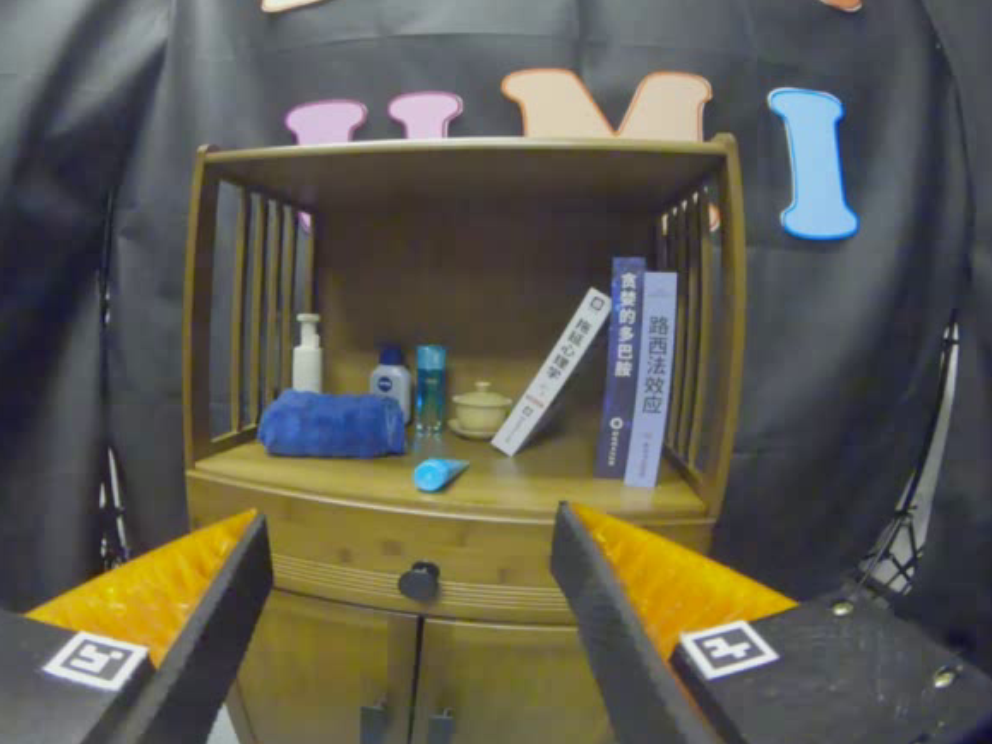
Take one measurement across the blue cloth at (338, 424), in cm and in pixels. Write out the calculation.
Actual span: about 16.7 cm
Edges: (261, 421), (405, 428)
Span in pixels = sqrt((405 - 261)^2 + (428 - 421)^2) = 144 px
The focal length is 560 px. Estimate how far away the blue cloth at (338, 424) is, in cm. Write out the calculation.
Depth = focal length * actual span / span in pixels = 560 * 16.7 / 144 = 64.9 cm
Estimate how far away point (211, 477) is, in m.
0.534
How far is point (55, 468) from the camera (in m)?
0.744
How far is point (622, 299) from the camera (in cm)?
56.4
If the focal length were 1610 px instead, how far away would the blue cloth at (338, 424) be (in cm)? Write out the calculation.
Depth = focal length * actual span / span in pixels = 1610 * 16.7 / 144 = 186.7 cm
